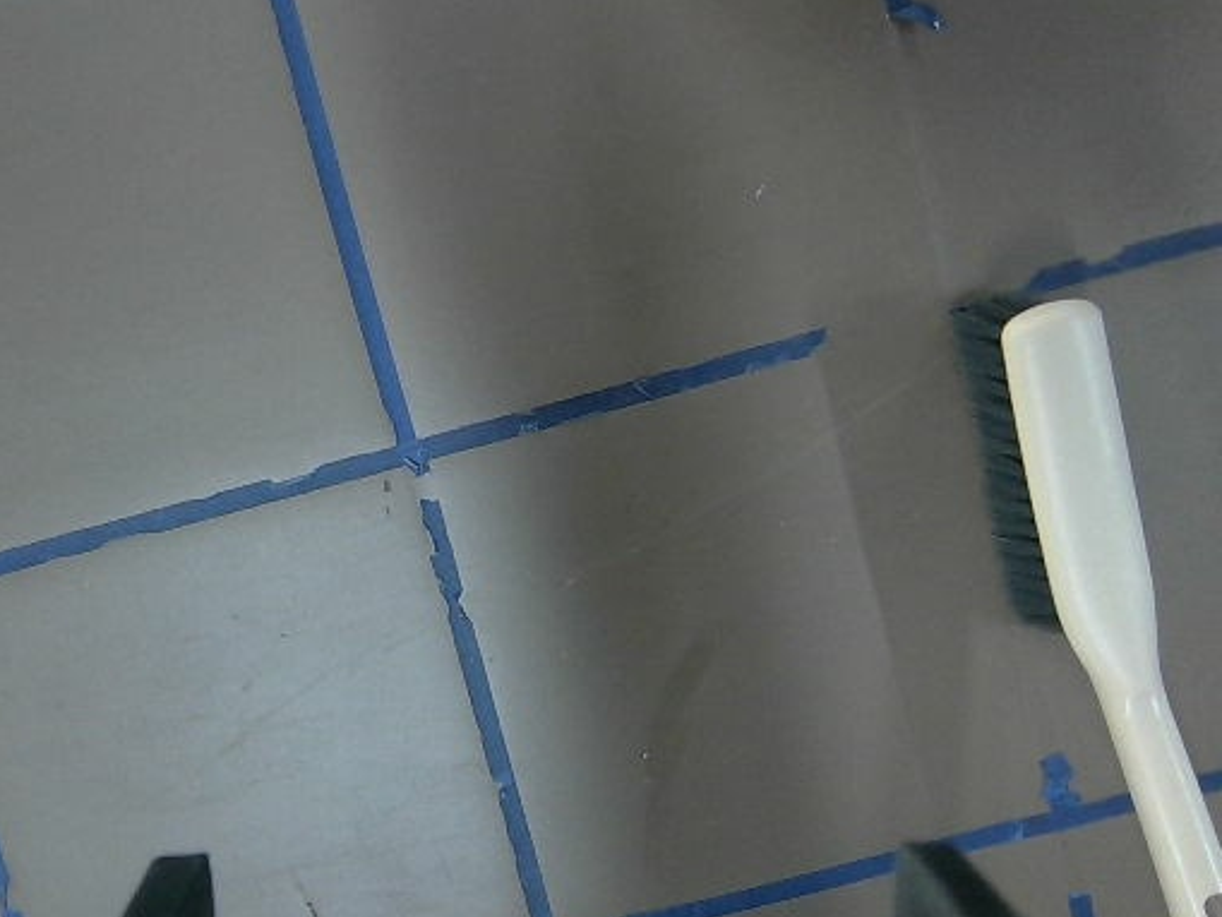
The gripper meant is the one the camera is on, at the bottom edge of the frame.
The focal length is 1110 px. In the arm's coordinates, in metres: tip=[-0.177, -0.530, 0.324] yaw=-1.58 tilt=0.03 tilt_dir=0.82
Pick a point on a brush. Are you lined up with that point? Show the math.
Brush: at (1105, 596)
Where the gripper would land: (509, 538)
Offset right in the image ≈ 0.230 m
Offset up in the image ≈ -0.020 m
Image right, in the arm's axes = (cos(yaw), sin(yaw)) = (cos(-1.58), sin(-1.58)) = (-0.009, -1.000)
Image up, in the arm's axes = (-sin(yaw), cos(yaw)) = (1.000, -0.009)
Move = offset right × image right + offset up × image up = 0.230 × (-0.009, -1.000) + (-0.020) × (1.000, -0.009) = (-0.022, -0.230) m
New position = tip + move = (-0.177, -0.530) + (-0.022, -0.230) = (-0.199, -0.760) m
Length of the move = √((-0.022)² + (-0.230)²) = 0.231 m
Lined up (within 0.02 m)? 0.231 ≥ 0.02, so no
